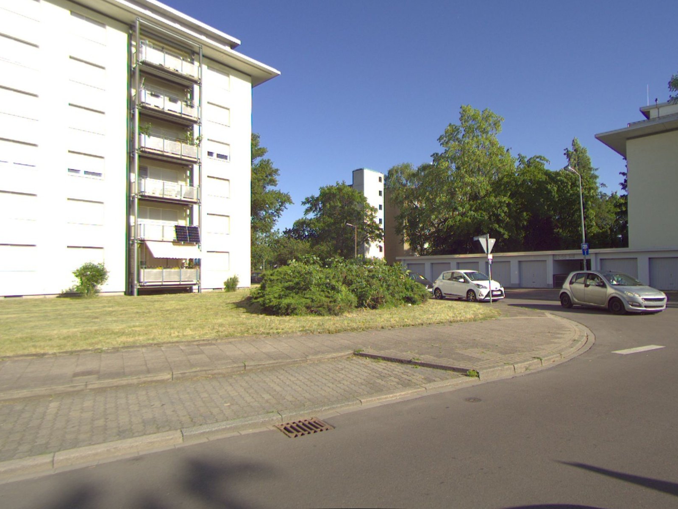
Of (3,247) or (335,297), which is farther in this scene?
(3,247)

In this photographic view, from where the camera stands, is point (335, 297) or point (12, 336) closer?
point (12, 336)

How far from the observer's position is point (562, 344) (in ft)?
25.7

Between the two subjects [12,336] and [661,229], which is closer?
[12,336]

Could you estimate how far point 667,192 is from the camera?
31303 millimetres

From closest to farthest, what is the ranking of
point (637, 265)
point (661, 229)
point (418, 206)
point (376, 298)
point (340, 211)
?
point (376, 298) → point (637, 265) → point (661, 229) → point (418, 206) → point (340, 211)

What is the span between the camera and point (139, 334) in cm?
806

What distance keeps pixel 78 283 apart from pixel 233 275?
8.51 metres

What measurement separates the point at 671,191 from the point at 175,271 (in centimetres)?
3722

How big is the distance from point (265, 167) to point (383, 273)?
61430 millimetres

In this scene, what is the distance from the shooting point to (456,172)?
1699 inches

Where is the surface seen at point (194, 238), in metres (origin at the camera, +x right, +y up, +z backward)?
(-9.93, 1.05, -29.25)

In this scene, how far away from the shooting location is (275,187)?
7478 centimetres

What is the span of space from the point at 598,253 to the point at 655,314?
1947cm

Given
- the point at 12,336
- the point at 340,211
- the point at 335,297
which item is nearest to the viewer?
the point at 12,336

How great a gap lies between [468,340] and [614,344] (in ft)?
9.71

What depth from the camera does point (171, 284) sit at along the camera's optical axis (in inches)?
1204

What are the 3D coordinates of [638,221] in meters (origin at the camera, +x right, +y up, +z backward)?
(24.26, 2.57, -32.67)

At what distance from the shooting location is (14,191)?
24.2m

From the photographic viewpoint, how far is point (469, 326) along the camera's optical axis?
9.60 meters

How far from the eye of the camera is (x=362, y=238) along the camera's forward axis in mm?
67544

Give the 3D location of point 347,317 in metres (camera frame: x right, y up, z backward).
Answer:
(0.21, -1.51, -10.41)

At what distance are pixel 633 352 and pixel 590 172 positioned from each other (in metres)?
80.4
